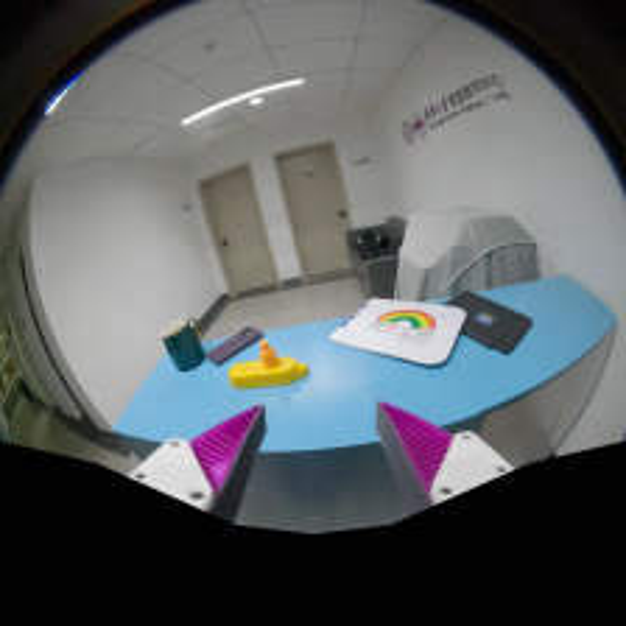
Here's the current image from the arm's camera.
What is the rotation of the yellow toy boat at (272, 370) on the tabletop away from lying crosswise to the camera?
around 2 degrees

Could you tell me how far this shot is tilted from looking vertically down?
around 64 degrees

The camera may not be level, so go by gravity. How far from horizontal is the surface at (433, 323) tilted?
around 5 degrees

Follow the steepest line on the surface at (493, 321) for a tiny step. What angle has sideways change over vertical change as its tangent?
around 89 degrees

